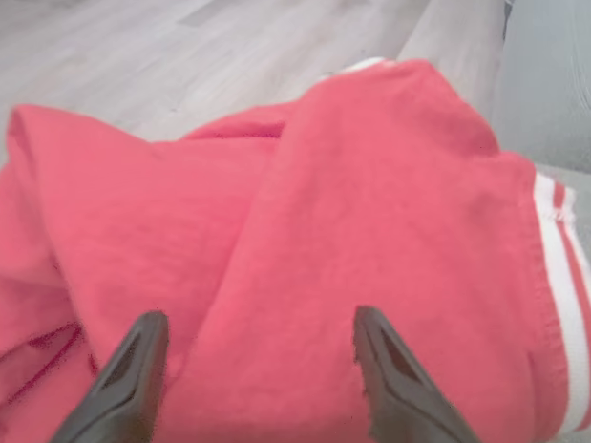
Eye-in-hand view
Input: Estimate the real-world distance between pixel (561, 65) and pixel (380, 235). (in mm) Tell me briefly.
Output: The distance from pixel (561, 65) to pixel (380, 235) is 576 mm.
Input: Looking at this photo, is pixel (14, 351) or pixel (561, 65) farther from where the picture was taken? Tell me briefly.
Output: From the camera's viewpoint, the farther of pixel (14, 351) and pixel (561, 65) is pixel (561, 65).
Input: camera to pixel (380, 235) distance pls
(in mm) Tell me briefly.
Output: Pixel (380, 235) appears at a camera distance of 129 mm.
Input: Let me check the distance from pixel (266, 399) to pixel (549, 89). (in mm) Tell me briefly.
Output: Pixel (266, 399) and pixel (549, 89) sit about 598 mm from each other.
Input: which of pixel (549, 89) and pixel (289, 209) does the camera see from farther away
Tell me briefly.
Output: Comparing how far pixel (549, 89) and pixel (289, 209) are from the camera, the farther is pixel (549, 89).
